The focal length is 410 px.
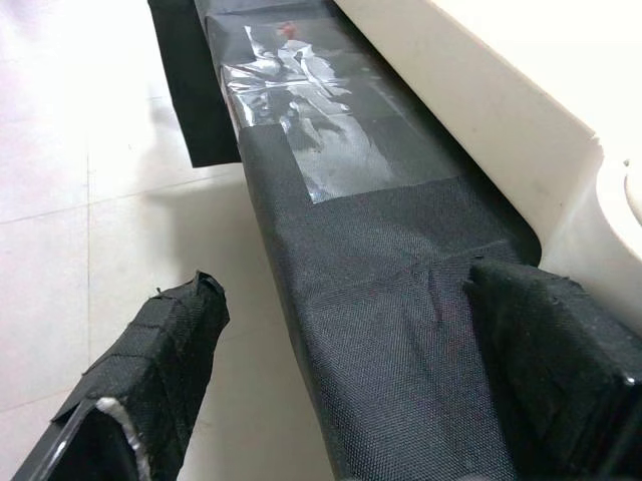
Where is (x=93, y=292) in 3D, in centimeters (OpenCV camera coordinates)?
(-43.2, 9.6, 75.4)

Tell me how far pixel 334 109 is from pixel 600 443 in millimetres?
157

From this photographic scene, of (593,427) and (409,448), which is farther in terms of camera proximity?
(409,448)

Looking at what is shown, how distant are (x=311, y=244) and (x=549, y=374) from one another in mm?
76

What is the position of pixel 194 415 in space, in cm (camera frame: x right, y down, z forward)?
(-2.7, 3.6, 8.4)

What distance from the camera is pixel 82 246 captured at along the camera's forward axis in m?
0.822

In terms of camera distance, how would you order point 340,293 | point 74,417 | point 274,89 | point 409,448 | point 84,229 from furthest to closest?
point 84,229 > point 274,89 > point 340,293 > point 409,448 > point 74,417

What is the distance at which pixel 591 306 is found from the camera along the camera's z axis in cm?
7.1

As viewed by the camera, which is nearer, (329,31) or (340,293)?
(340,293)

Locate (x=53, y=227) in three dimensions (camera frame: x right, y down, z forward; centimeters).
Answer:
(-56.9, -2.6, 84.5)

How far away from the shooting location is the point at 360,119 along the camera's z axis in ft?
0.591

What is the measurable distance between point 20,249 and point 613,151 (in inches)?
38.77

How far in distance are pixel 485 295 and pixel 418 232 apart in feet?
0.137

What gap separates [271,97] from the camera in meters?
0.192

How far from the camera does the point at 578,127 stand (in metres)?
0.094

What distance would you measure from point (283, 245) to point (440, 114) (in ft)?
0.273

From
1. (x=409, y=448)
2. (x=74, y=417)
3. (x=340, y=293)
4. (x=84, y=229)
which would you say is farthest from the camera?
(x=84, y=229)

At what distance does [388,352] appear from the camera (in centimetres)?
10.4

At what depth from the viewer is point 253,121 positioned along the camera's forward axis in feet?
0.589

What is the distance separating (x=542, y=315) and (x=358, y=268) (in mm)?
57

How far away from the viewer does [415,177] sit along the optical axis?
0.501 feet

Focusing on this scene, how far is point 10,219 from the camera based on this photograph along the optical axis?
2.788 feet

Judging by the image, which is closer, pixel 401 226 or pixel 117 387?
pixel 117 387
